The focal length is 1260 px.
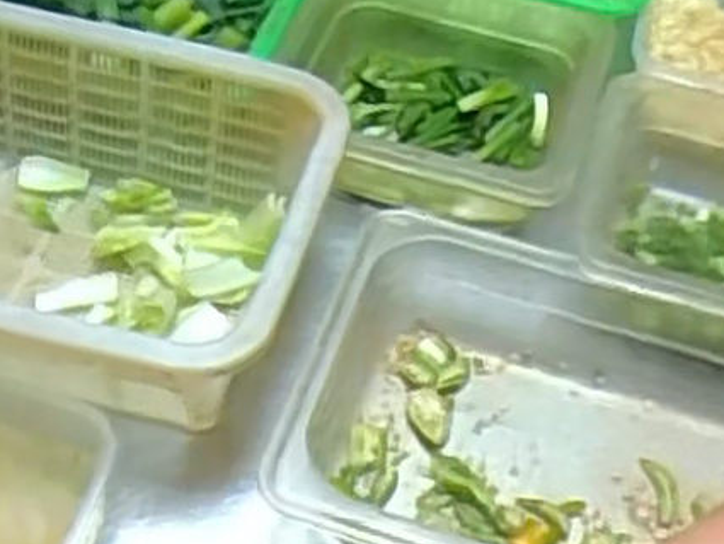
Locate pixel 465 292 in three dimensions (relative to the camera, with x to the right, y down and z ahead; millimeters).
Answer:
(50, 10, 609)

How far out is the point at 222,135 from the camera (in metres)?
0.63

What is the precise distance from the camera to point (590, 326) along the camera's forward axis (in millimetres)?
607

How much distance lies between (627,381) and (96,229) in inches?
10.96

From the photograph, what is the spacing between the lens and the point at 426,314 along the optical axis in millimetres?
624

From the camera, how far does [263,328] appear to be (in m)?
0.52

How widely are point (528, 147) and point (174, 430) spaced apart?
262 mm

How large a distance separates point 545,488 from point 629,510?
0.124 feet

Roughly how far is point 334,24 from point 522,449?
283 mm

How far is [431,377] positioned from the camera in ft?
1.98

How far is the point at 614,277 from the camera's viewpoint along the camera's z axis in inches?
22.84

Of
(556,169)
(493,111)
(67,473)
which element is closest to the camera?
(67,473)

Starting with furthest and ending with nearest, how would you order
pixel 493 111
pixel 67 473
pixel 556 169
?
pixel 493 111, pixel 556 169, pixel 67 473

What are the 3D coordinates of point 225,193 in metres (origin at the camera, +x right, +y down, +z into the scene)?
(-0.071, -0.041, 0.652)

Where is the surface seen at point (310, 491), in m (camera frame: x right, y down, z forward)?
(-0.021, 0.090, 0.519)

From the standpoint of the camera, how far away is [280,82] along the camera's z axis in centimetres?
59.9

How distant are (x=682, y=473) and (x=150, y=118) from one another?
0.31 m

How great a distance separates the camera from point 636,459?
594 mm

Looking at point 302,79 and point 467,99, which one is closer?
point 302,79

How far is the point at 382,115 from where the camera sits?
0.70m

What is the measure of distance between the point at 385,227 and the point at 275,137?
0.237 ft

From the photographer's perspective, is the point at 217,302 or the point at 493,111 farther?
the point at 493,111

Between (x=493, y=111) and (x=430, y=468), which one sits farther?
(x=493, y=111)
